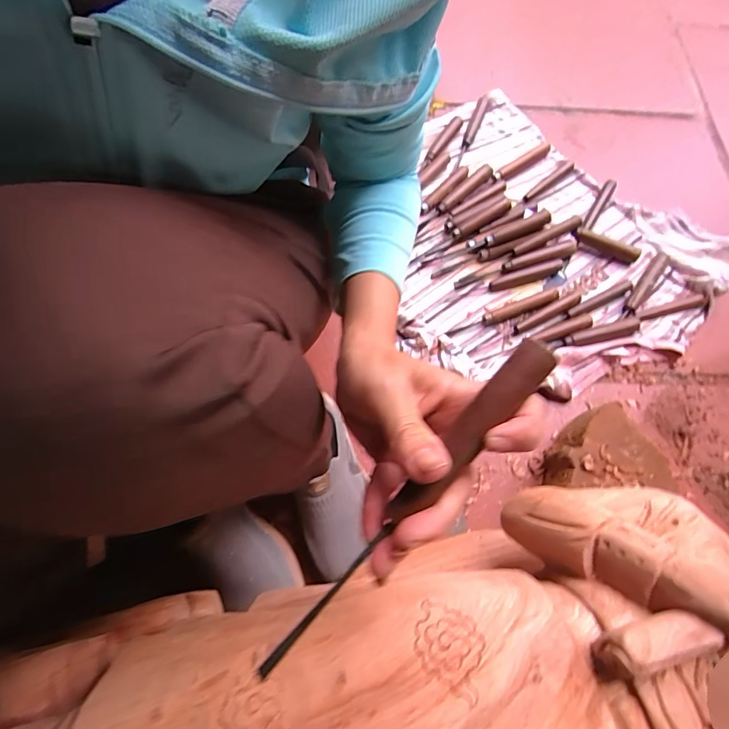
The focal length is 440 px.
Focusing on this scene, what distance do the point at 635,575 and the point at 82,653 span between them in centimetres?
36.8

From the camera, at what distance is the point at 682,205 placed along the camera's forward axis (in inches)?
30.77

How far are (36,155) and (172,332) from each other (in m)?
0.122

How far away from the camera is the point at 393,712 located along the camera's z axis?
9.21 inches

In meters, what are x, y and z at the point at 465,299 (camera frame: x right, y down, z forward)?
(0.147, -0.095, 0.635)

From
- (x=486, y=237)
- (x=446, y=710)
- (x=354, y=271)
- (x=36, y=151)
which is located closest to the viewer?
(x=36, y=151)

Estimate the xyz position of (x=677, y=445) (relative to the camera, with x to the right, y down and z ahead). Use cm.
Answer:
(41.2, 10.6, 57.2)

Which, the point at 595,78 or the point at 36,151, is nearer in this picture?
the point at 36,151

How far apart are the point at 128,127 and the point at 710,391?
732mm

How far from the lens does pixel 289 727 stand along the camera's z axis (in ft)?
0.761

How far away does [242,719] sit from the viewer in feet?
0.755

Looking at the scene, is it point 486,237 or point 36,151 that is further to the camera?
point 486,237

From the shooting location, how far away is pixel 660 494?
351 mm

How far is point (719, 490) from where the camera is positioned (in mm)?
555

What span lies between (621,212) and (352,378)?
2.321 feet

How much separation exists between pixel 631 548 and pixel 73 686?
1.213 ft

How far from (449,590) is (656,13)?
157.2 cm

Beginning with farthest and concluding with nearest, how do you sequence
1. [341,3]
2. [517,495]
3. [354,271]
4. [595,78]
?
[595,78] > [517,495] > [354,271] > [341,3]

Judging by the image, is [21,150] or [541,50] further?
[541,50]

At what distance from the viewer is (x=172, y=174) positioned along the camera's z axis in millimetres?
234

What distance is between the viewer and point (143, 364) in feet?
0.408

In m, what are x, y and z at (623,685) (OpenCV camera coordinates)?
(0.148, 0.184, 0.250)

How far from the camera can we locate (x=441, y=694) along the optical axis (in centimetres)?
23.9
